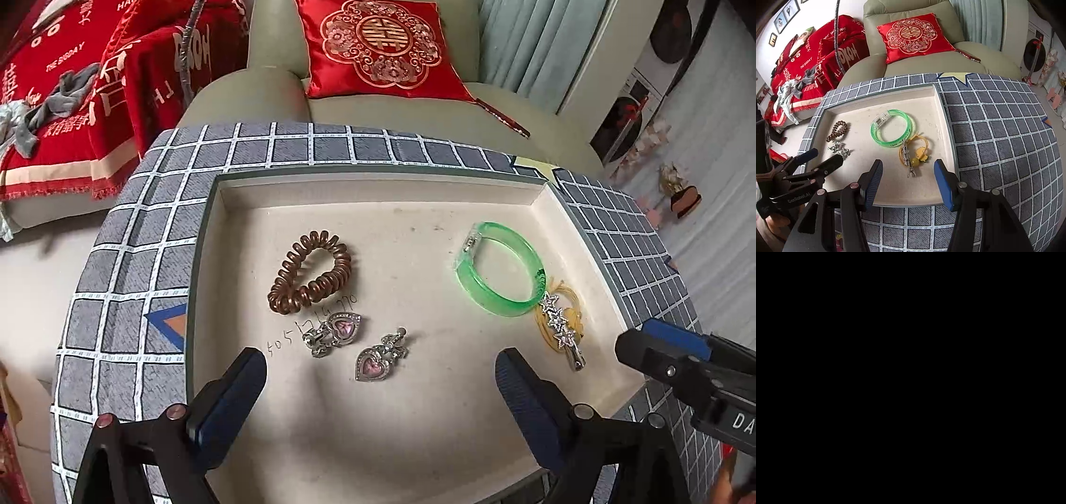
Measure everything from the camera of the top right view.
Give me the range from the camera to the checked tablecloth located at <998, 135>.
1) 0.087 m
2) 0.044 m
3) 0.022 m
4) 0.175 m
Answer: 4)
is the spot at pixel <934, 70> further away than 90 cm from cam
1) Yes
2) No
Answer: 2)
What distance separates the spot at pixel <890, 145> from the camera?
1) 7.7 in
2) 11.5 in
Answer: 1)
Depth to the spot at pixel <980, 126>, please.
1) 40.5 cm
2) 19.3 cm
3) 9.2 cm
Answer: 2)
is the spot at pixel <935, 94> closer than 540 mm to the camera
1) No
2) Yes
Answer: 2)
